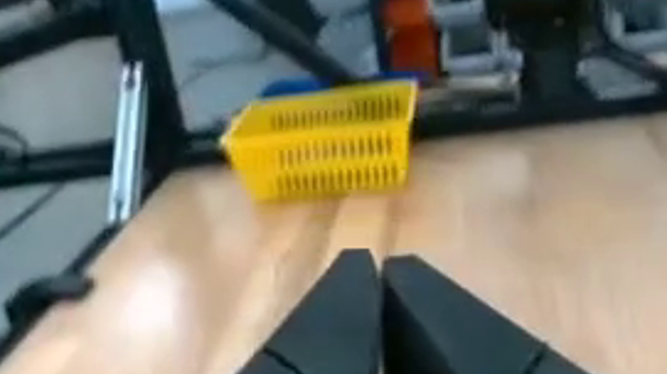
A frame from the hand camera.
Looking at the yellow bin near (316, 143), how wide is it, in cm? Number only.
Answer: 14.3
